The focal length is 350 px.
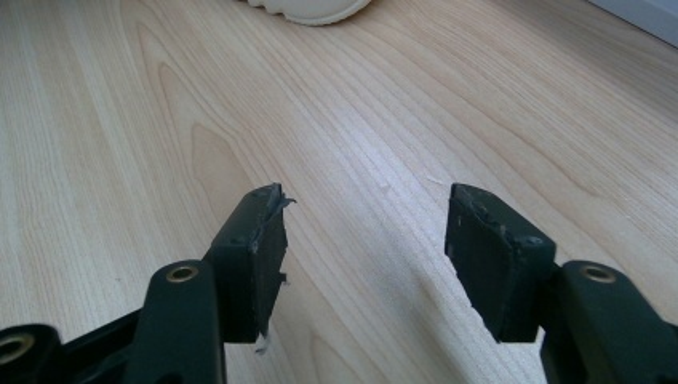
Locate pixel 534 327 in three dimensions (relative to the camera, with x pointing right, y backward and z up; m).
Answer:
(0.042, -0.074, -0.029)

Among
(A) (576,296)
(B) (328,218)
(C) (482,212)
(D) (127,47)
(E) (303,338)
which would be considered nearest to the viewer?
(A) (576,296)

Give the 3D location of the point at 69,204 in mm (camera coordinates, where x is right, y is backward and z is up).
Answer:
(-139, -178, -6)

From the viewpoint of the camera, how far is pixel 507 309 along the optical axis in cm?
7.2

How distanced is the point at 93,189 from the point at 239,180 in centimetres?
8.0

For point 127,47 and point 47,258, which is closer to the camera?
point 47,258

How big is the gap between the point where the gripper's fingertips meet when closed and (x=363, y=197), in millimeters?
46

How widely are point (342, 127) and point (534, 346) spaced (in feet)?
0.402

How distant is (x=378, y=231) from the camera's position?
0.150 meters

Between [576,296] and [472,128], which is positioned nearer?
[576,296]

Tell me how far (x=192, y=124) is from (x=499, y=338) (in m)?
0.177

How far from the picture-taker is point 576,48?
17.8cm

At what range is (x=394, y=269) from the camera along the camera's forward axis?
5.58 inches

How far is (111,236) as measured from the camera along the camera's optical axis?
0.167 metres

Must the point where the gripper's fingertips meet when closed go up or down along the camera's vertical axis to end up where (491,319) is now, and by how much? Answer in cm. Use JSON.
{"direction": "down", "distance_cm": 2.2}

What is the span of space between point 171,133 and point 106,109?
52 millimetres

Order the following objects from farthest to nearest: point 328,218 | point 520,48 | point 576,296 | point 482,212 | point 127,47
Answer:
point 127,47 > point 520,48 > point 328,218 > point 482,212 > point 576,296

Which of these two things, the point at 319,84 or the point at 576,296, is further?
the point at 319,84

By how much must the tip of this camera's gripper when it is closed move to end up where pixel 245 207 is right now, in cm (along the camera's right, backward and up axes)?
(-3.1, 2.8, 0.3)

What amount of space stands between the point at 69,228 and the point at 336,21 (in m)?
0.184

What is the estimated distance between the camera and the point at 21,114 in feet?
0.697

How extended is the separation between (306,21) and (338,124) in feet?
0.266

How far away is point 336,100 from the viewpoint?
0.604 ft

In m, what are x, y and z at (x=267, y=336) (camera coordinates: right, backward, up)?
(-0.028, -0.137, -0.057)

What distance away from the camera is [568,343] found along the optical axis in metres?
0.062

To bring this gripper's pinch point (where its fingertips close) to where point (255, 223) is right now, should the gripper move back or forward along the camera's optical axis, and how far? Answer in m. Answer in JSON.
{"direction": "back", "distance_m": 0.035}

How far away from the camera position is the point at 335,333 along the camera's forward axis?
134 mm
